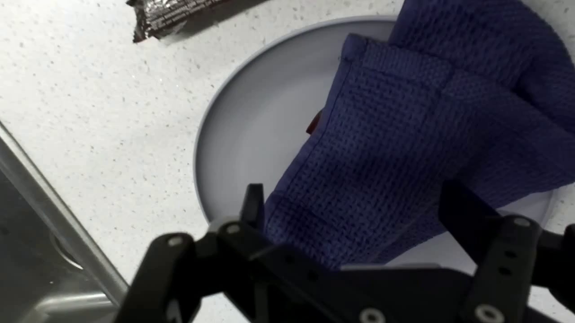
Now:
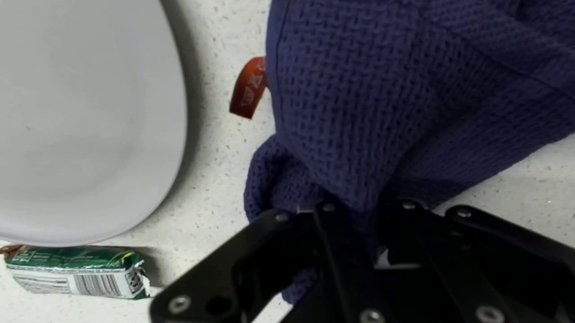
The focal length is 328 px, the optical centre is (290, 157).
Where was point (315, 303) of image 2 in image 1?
on the gripper
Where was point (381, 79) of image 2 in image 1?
moved
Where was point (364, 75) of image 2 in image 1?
moved
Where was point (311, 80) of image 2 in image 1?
moved
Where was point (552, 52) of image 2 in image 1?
moved
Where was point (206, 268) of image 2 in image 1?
on the gripper
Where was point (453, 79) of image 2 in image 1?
moved
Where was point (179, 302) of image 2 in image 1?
on the gripper
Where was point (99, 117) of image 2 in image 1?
hidden
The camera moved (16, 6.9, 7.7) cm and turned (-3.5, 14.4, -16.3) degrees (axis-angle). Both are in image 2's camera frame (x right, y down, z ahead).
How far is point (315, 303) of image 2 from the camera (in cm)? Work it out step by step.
In image 1: it moves with the camera, so can't triangulate
Depth ≈ 8.2 cm
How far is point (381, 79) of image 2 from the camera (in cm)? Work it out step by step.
In image 1: it moved, so can't triangulate
Depth ≈ 12.7 cm
